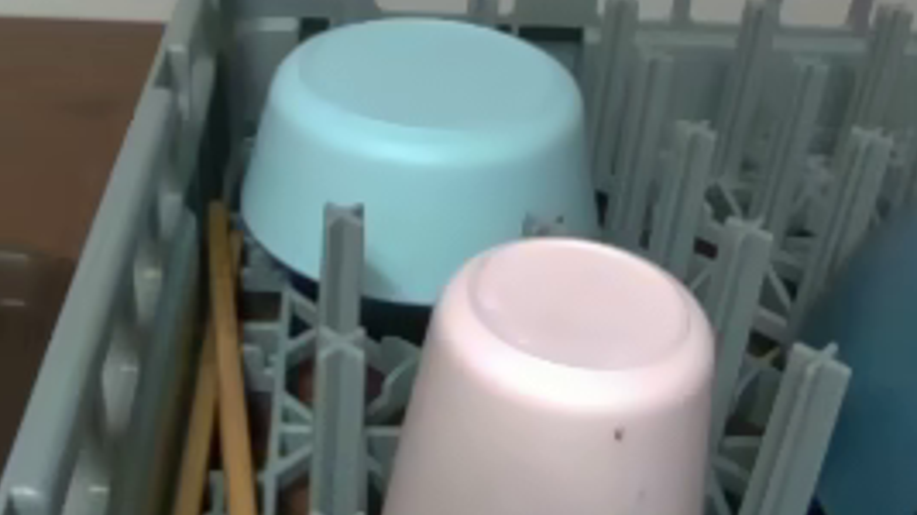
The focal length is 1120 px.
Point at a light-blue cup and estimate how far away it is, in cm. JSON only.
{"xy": [417, 132], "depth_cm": 31.8}
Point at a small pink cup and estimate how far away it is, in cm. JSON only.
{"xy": [564, 382], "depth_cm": 20.8}
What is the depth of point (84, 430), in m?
0.216
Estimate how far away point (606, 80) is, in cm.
46.0
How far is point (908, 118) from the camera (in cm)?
46.4
